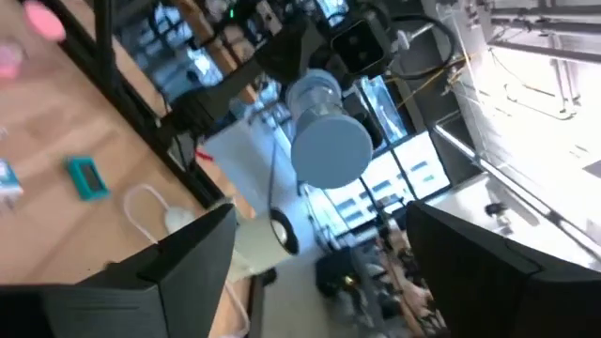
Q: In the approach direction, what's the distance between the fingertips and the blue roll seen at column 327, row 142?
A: about 2.3 inches
